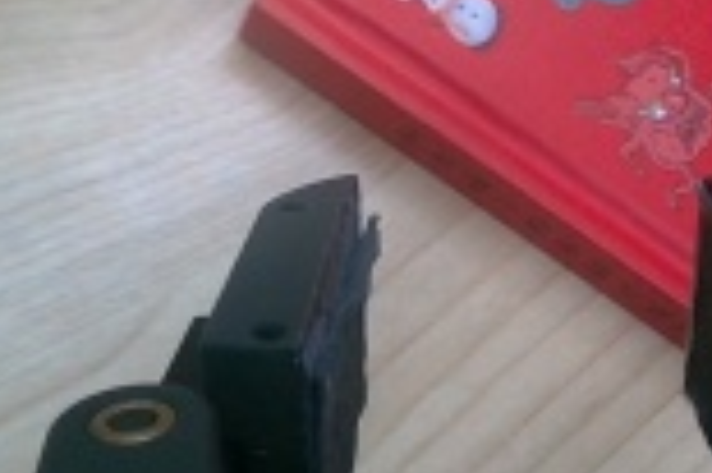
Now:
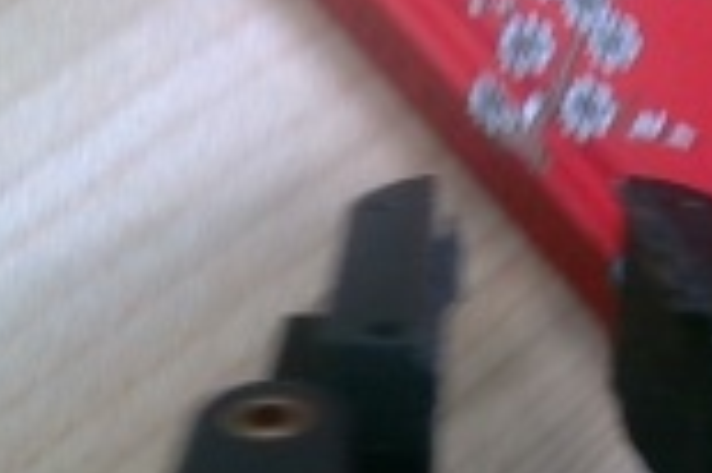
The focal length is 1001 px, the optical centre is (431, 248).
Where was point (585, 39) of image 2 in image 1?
out of view
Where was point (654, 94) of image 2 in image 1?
out of view
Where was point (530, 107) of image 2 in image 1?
out of view
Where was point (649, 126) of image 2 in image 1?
out of view
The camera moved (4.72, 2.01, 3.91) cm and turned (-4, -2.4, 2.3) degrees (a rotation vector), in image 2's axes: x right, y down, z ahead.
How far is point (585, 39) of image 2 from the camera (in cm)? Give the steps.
Match in image 1: out of view, so can't triangulate
Depth by eye ~ 11.9 cm
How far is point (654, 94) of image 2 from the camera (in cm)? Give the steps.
Match in image 1: out of view, so can't triangulate
Depth by eye ~ 12.0 cm
